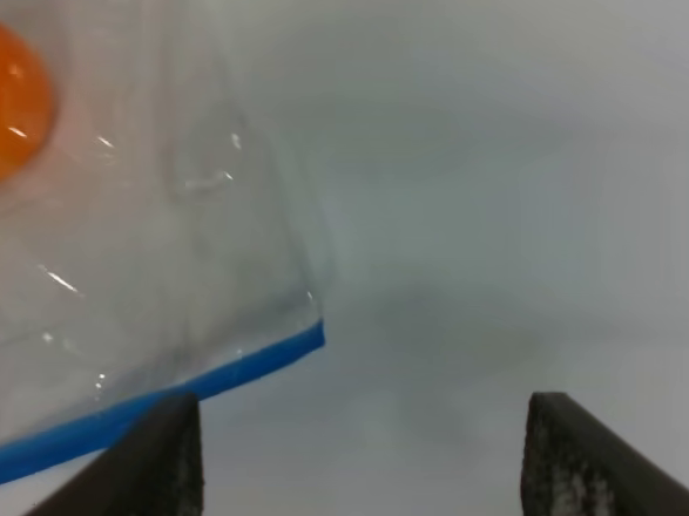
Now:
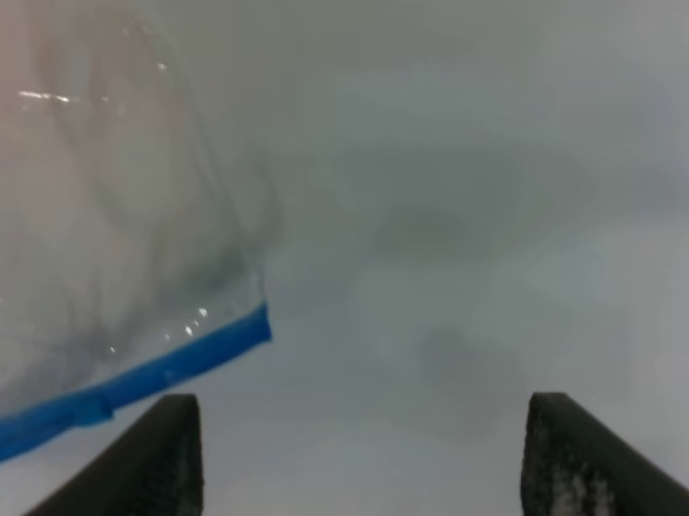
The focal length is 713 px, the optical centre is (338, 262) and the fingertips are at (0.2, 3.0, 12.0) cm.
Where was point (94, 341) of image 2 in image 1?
[178, 354]
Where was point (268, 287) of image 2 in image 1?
[324, 311]
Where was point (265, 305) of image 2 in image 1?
[322, 321]
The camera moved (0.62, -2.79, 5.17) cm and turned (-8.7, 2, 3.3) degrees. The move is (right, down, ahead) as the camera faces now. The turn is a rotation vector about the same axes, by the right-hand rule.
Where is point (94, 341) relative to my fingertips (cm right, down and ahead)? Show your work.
In image 1: (178, 354)
Lens distortion: small
Corrected for the turn = (178, 354) rotated by (8.7, -2, -3.3) degrees = (156, 255)
Disparity in y = 255 - 341 = -86 px
Pixels from centre = 255 - 262 = -7 px
Depth = (focal length * move down - pixels from centre * move ahead) / disparity = (713 * (-2.79) - (-7) * 5.17) / (-86) = (-1989.27 - (-36.19)) / (-86) = -1953.08 / (-86) = 22.7 cm
Right of the camera = (x - centre x) * depth / focal length = (94 - 338) * 22.7 / 713 = -7.8 cm
Down from the camera = (y - centre y) * depth / focal length = (341 - 262) * 22.7 / 713 = 2.5 cm
Offset = (right, down, depth) - fingertips = (-7.8, 2.5, 22.7) - (0.2, 3.0, 12.0) = (-8.0, -0.5, 10.7) cm
Would closing now pinch that exact spot? no
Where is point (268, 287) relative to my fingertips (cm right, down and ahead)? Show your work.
In image 1: (324, 311)
Lens distortion: small
Corrected for the turn = (324, 311) rotated by (8.7, -2, -3.3) degrees = (299, 204)
Disparity in y = 204 - 287 = -83 px
Pixels from centre = 204 - 262 = -58 px
Depth = (focal length * move down - pixels from centre * move ahead) / disparity = (713 * (-2.79) - (-58) * 5.17) / (-83) = (-1989.27 - (-299.86)) / (-83) = -1689.41 / (-83) = 20.4 cm
Right of the camera = (x - centre x) * depth / focal length = (268 - 338) * 20.4 / 713 = -2.0 cm
Down from the camera = (y - centre y) * depth / focal length = (287 - 262) * 20.4 / 713 = 0.7 cm
Offset = (right, down, depth) - fingertips = (-2.0, 0.7, 20.4) - (0.2, 3.0, 12.0) = (-2.2, -2.3, 8.4) cm
Would closing now pinch that exact spot? no
